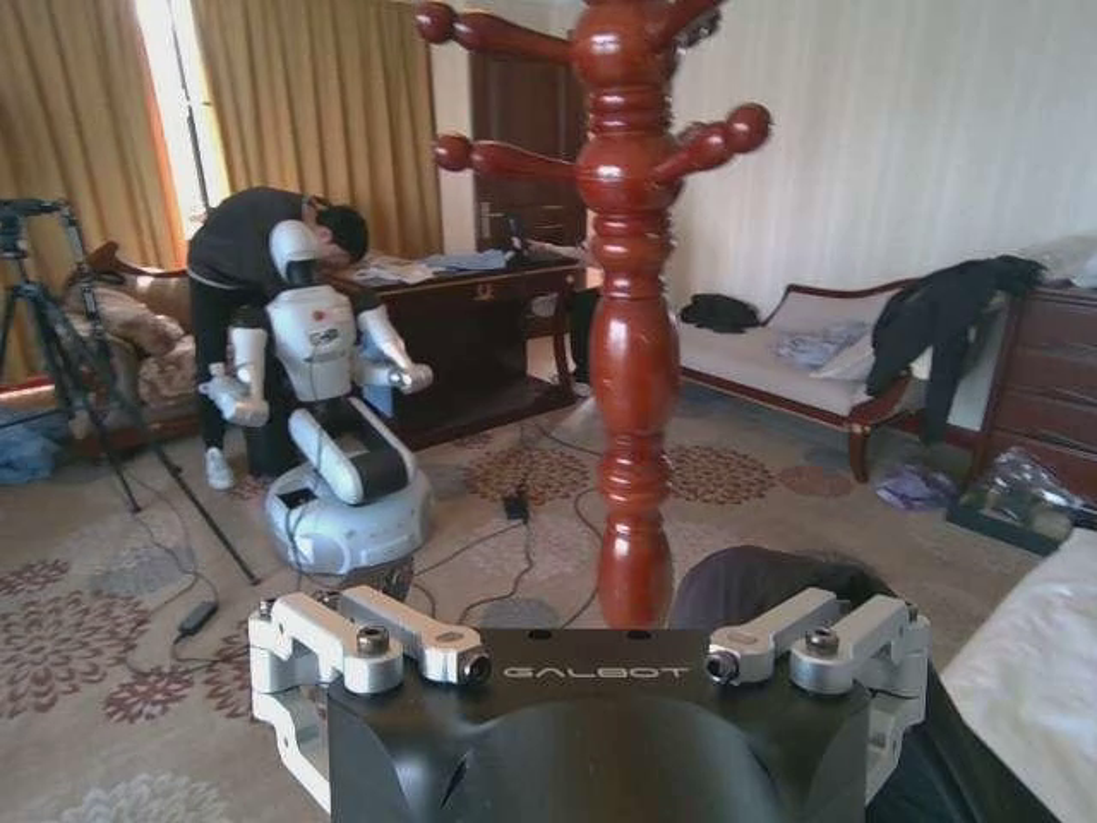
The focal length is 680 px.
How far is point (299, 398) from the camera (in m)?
2.339
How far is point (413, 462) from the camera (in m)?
2.221
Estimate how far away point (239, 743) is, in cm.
159.5
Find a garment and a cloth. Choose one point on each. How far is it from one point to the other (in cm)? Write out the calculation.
Garment: pixel (935, 312), depth ≈ 243.1 cm
Cloth: pixel (717, 312), depth ≈ 387.6 cm
Offset in the image plane ≈ 47.1 cm
Depth offset = 387.6 - 243.1 = 144.5 cm
Straight-line distance = √(offset in the image plane² + depth offset²) = √(47.1² + 144.5²) = 152.0 cm
